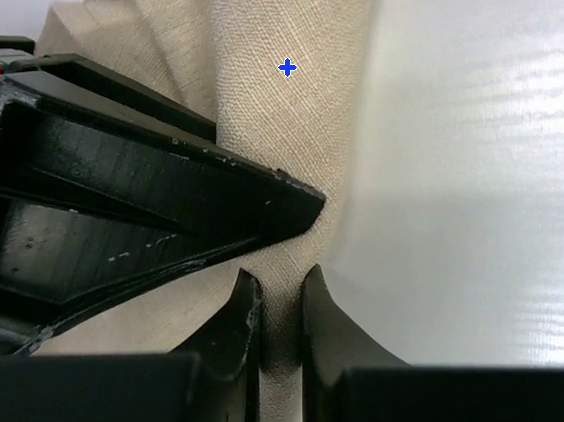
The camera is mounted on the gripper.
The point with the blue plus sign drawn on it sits 2.6 in from the gripper's fingertips.
